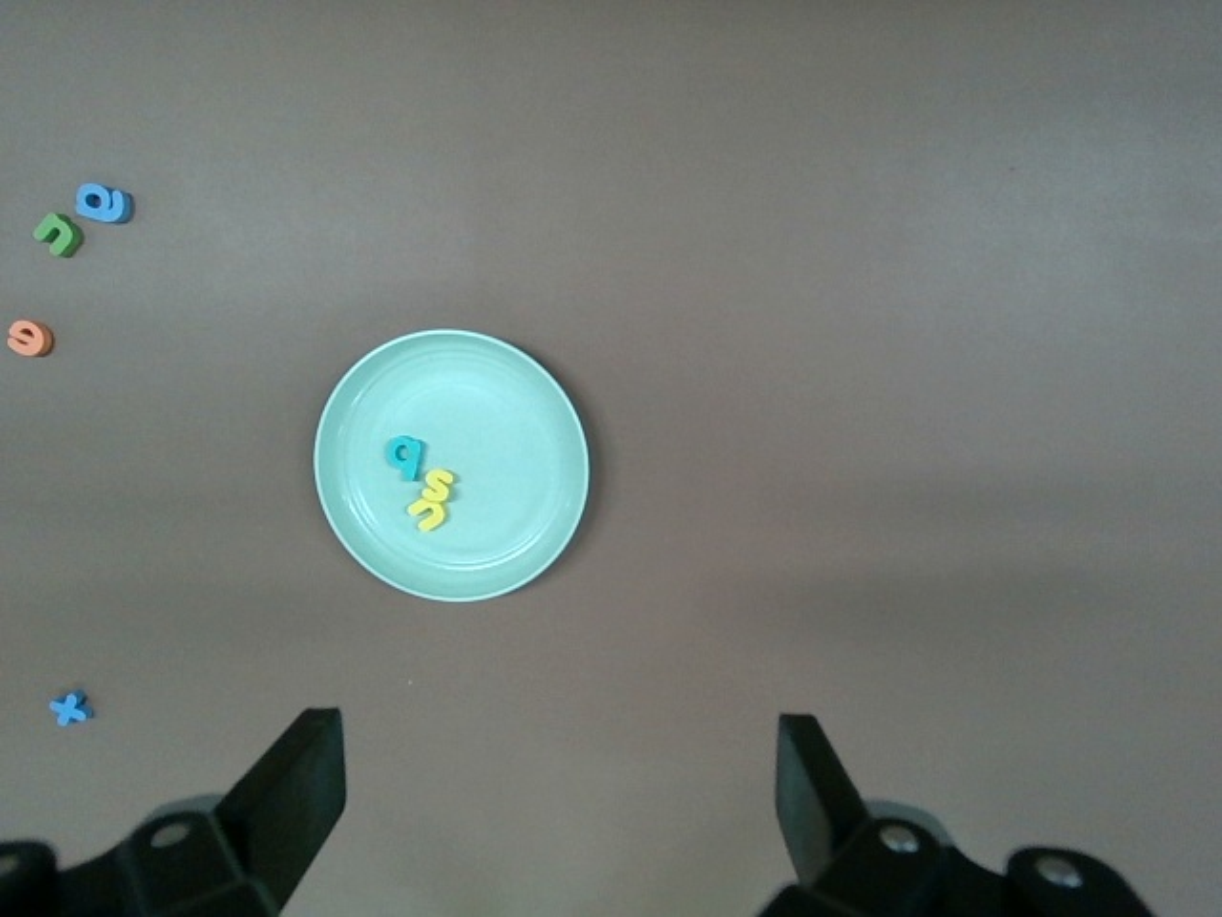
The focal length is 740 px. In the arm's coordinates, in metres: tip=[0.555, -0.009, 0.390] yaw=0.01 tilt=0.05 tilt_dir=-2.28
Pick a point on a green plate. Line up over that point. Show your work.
Green plate: pixel (518, 432)
Spot straight below the gripper: (613, 461)
Error right in the picture ≈ -0.069 m
Error up in the picture ≈ 0.023 m
Picture right, in the arm's axes = (cos(yaw), sin(yaw)) = (cos(0.01), sin(0.01)) = (1.000, 0.010)
Picture up, in the arm's axes = (-sin(yaw), cos(yaw)) = (-0.010, 1.000)
Move = error right * picture right + error up * picture up = -0.069 * (1.000, 0.010) + 0.023 * (-0.010, 1.000) = (-0.069, 0.022) m
New position = tip + move = (0.555, -0.009) + (-0.069, 0.022) = (0.486, 0.013) m
Distance to move = sqrt((-0.069)^2 + 0.022^2) = 0.072 m
Lined up before moving (within 0.02 m)? 0.072 >= 0.02, so no
